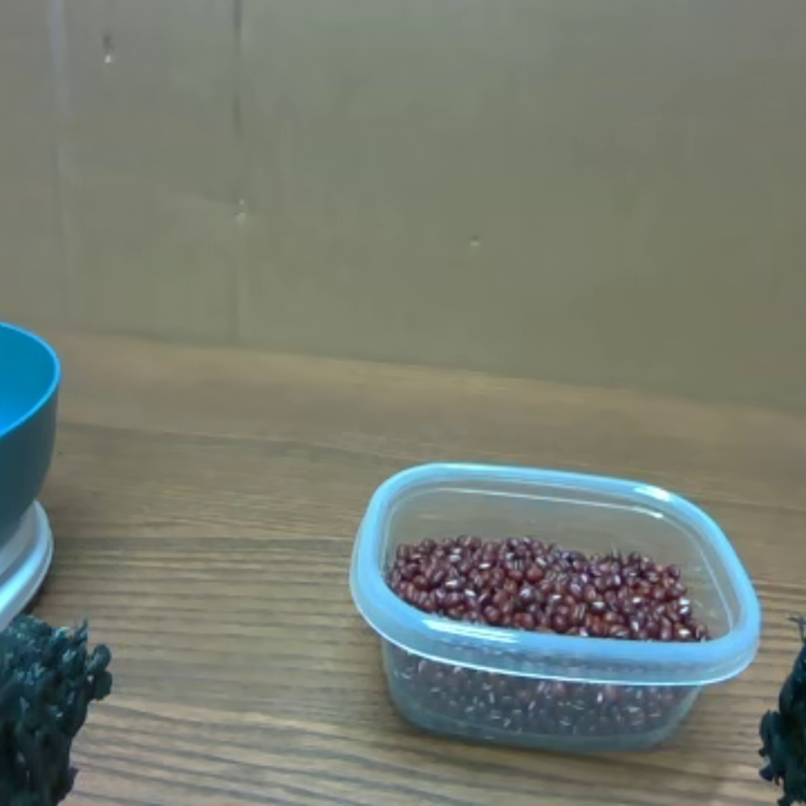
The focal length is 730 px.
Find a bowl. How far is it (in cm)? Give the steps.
Pixel: (491, 683)
Edges: (353, 588), (758, 633)
Span in the image = sqrt((758 - 353)**2 + (633 - 588)**2) = 407 px
True span ~ 14.7 cm
Depth = focal length * true span / span in the image = 730 * 14.7 / 407 = 26.4 cm
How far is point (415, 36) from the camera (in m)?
0.53
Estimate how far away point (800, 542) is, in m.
0.44
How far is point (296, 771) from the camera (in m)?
0.27
